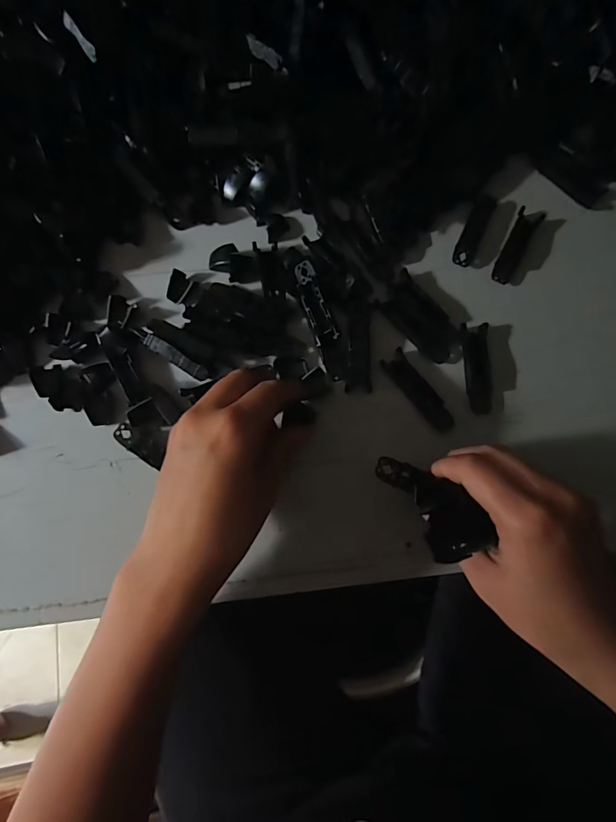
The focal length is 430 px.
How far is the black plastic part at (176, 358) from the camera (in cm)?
29.5
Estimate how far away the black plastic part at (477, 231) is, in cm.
33.0
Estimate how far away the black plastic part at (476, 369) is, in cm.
30.2
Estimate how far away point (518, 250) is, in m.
0.323
